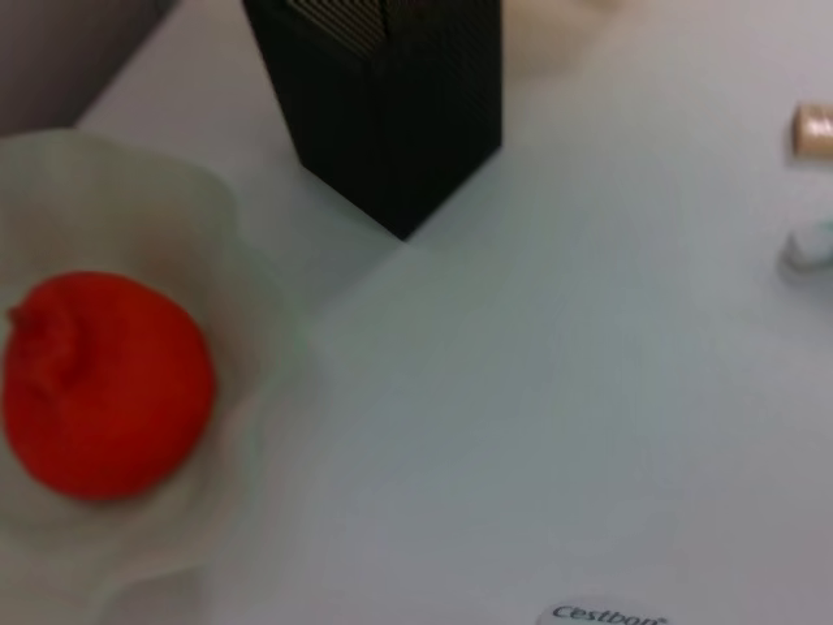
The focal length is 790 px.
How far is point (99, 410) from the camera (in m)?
0.276
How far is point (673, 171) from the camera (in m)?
0.361
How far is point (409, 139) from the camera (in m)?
0.309
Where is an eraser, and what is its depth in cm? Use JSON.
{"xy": [814, 128], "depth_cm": 34.9}
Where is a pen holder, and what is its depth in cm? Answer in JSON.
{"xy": [392, 106], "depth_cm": 28.6}
